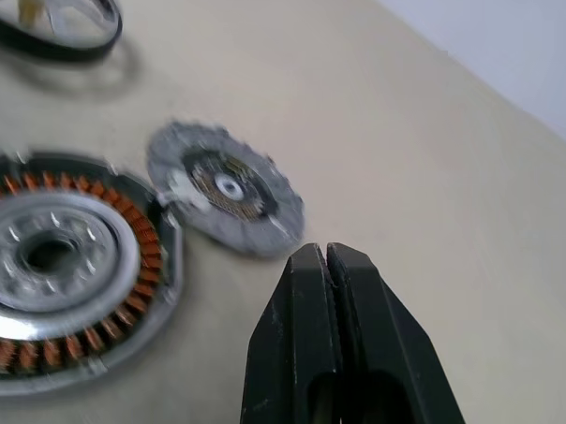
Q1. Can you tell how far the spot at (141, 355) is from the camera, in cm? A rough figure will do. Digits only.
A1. 11

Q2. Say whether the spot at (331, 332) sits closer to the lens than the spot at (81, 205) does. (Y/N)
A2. Y.

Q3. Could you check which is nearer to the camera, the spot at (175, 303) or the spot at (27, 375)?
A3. spot at (27, 375)

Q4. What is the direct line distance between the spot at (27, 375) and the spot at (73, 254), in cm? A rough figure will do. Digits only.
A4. 3

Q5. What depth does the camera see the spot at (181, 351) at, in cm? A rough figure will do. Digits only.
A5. 11

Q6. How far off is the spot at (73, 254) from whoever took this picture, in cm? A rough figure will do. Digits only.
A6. 10

